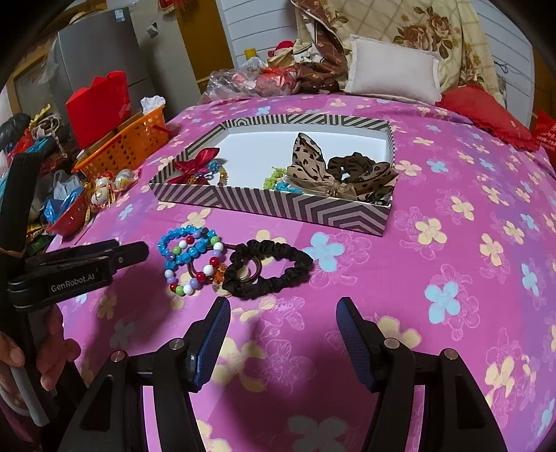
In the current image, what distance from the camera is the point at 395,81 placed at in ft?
1.802

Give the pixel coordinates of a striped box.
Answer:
[278, 205]

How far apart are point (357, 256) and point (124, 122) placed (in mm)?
639

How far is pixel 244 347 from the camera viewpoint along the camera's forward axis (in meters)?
0.145

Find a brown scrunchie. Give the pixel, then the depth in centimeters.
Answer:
(351,163), 21.8 centimeters

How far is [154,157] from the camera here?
1.545 feet

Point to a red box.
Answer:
[99, 108]

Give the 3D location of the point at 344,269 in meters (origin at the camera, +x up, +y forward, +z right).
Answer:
(-0.019, 0.171, 0.053)

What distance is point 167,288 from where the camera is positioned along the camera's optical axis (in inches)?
7.59

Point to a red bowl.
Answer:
(70,217)

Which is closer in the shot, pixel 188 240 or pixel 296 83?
pixel 188 240

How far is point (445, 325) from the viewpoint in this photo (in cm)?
12.0

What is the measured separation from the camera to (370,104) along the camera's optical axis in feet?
1.391

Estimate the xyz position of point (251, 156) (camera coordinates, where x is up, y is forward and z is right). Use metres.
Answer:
(0.146, 0.322, -0.045)

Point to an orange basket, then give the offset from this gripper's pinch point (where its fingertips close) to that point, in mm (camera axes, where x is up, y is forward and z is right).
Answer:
(125, 143), offset (310, 277, -407)

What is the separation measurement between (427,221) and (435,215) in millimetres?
17

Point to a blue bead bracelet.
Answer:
(182, 243)

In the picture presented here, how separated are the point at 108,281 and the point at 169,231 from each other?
5.46 inches

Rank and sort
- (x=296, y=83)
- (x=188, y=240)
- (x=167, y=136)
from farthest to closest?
1. (x=296, y=83)
2. (x=167, y=136)
3. (x=188, y=240)

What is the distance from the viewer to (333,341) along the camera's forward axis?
0.137 m

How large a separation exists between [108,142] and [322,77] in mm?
785

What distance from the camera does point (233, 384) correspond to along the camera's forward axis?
12.8cm

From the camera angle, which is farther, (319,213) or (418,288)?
(319,213)
